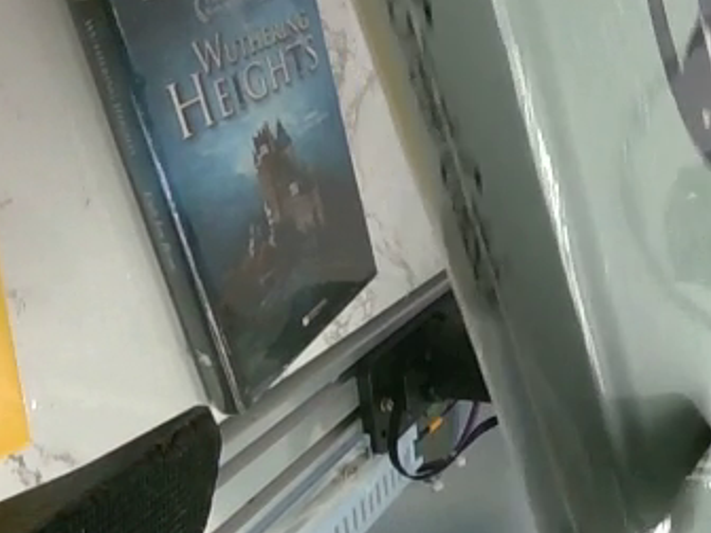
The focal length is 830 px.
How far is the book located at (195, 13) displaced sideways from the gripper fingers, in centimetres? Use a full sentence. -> The left-right offset of the book located at (195, 13) with respect to the end effector is 11.6 centimetres to the left.
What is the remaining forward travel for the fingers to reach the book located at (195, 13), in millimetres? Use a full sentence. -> Ignoring sideways offset, the book located at (195, 13) is ahead of the fingertips along the gripper's axis by 242 millimetres.
